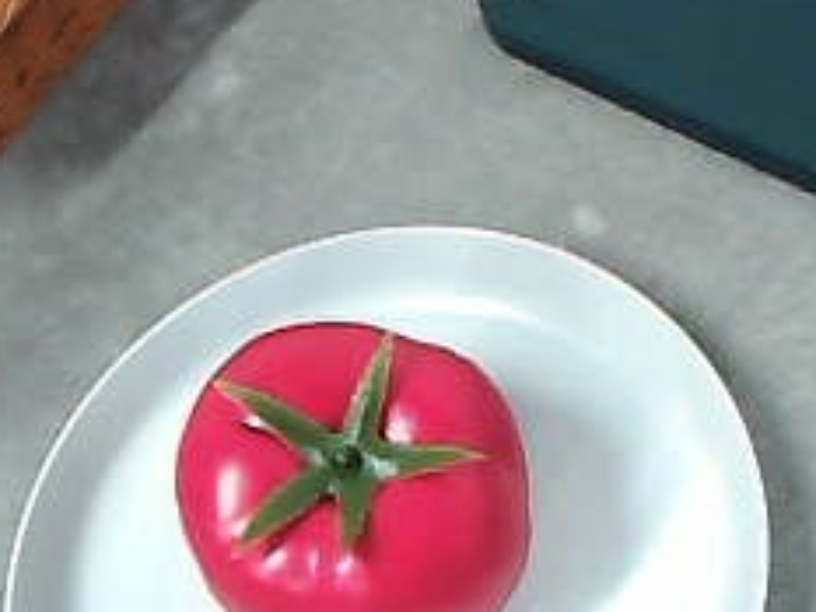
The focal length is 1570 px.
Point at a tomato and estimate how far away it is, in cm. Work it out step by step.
Pixel: (351, 466)
Opposite edges: (176, 496), (527, 496)
Apparent size = 527 - 176 = 351 px
True size ≈ 7.7 cm
Distance from the camera = focal length * true size / apparent size = 1570 * 7.7 / 351 = 34.4 cm
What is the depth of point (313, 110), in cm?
45.9
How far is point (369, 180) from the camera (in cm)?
44.3
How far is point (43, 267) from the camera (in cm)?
46.4
